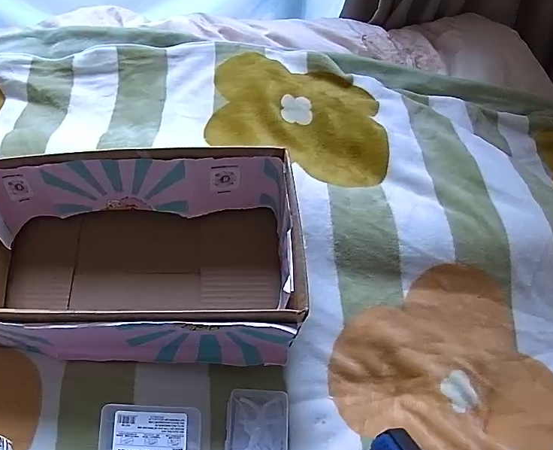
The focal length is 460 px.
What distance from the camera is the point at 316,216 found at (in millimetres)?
509

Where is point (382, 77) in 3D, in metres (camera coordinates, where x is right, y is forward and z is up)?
(0.177, 0.709, 0.238)

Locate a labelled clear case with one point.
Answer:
(149, 440)

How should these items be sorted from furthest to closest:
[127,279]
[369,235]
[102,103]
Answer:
[102,103], [369,235], [127,279]

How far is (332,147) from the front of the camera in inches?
23.29

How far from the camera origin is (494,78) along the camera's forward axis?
75.2 centimetres

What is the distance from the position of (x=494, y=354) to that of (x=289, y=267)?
0.838 ft

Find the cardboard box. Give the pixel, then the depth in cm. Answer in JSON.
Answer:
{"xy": [129, 256], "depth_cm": 47.2}

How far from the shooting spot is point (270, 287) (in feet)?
1.525

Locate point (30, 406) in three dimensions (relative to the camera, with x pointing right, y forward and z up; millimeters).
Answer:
(-228, 362, -168)

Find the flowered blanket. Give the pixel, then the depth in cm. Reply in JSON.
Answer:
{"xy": [433, 208], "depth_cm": 52.0}

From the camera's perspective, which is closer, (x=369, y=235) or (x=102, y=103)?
(x=369, y=235)

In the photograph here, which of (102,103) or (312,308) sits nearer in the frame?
(312,308)

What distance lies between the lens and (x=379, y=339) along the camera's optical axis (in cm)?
45.6

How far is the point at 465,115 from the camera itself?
69.3 centimetres

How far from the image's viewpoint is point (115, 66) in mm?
652

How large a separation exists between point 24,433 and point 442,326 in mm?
438

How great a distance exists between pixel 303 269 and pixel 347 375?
137 mm

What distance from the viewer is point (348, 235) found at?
0.499 m

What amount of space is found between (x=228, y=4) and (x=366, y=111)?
58.8 centimetres
